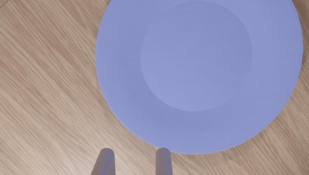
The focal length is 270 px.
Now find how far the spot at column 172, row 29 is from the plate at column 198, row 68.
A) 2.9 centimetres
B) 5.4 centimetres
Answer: B
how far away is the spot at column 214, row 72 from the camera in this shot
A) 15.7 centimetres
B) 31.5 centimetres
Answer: B
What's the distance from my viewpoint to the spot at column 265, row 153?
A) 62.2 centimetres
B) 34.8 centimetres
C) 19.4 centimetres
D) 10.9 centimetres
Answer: B
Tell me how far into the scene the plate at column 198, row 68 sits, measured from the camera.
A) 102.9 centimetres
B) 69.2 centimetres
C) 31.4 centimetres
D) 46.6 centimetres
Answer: C
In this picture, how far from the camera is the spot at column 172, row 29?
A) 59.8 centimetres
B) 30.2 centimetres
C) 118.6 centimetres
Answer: B
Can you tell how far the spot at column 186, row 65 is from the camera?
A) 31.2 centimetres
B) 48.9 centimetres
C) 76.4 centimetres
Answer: A
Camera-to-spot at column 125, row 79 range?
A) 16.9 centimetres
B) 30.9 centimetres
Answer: B
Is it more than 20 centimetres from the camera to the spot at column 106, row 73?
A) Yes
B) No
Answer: A
